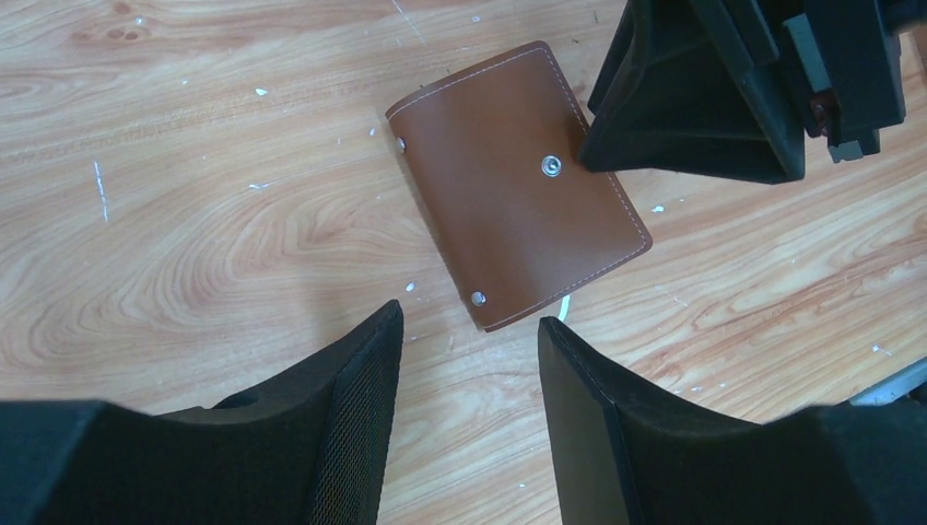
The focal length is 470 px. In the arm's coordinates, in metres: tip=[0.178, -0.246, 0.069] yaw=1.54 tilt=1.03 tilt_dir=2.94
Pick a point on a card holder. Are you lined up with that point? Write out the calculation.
Card holder: at (519, 186)
Where the gripper would land if lowered straight down: (433, 326)
Error right in the picture: about 0.031 m
Error up in the picture: about 0.060 m
Picture right, in the arm's axes = (cos(yaw), sin(yaw)) = (cos(1.54), sin(1.54)) = (0.031, 1.000)
Picture up, in the arm's axes = (-sin(yaw), cos(yaw)) = (-1.000, 0.031)
Move = error right * picture right + error up * picture up = 0.031 * (0.031, 1.000) + 0.060 * (-1.000, 0.031) = (-0.059, 0.033) m
New position = tip + move = (0.178, -0.246) + (-0.059, 0.033) = (0.119, -0.213) m
Length of the move = sqrt((-0.059)^2 + 0.033^2) = 0.068 m
Lined up (within 0.02 m)? 0.068 >= 0.02, so no
